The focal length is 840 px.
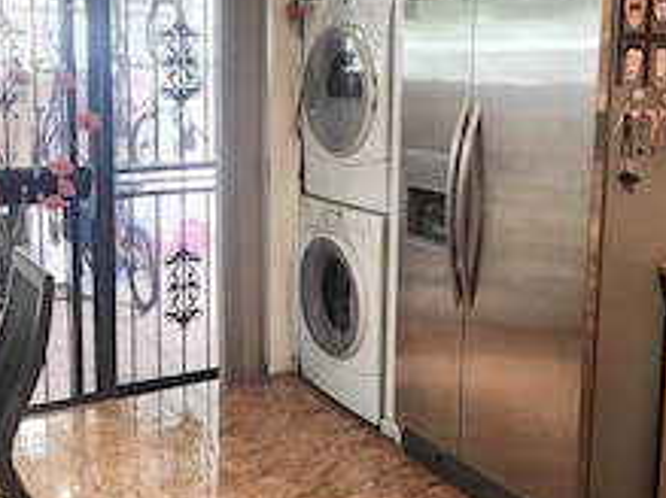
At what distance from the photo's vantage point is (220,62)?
343 cm

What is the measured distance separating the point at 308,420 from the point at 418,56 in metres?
1.55

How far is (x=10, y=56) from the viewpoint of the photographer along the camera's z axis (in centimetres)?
313

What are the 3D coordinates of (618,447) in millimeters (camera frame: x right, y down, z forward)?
(824, 569, 2499)

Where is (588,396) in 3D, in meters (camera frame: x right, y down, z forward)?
(0.71, 0.40, 2.39)

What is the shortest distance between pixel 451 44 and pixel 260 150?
1172 millimetres

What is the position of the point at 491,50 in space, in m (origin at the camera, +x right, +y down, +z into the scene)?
(0.47, -0.61, 2.50)

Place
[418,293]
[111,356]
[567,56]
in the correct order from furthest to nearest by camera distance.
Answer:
[111,356] → [418,293] → [567,56]

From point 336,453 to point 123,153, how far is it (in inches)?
58.4

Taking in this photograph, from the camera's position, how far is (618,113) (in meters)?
2.22

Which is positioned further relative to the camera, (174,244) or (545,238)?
(174,244)

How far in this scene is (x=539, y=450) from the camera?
254cm

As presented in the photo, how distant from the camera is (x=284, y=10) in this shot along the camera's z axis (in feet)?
11.5

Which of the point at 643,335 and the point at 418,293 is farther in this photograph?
the point at 418,293

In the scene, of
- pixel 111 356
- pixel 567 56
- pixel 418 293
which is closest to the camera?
pixel 567 56

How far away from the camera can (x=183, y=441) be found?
3.25 m

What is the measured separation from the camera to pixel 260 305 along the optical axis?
376cm

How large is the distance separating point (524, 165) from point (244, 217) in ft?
4.94

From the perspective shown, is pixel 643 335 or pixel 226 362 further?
pixel 226 362

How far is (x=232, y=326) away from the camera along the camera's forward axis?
3726mm

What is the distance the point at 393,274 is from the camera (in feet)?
10.4

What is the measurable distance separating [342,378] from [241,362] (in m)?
0.51

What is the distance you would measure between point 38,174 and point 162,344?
1006mm
